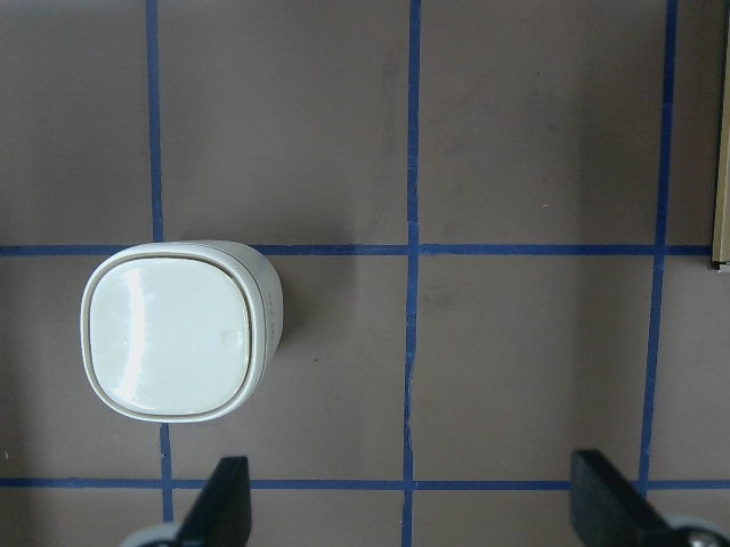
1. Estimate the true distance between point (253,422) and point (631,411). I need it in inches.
14.9 inches.
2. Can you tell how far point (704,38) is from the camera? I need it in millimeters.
482 millimeters.
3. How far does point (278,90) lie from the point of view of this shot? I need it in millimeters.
488 millimeters.
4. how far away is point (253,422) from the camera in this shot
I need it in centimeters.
52.7 centimeters.
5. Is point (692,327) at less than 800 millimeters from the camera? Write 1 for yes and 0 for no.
1
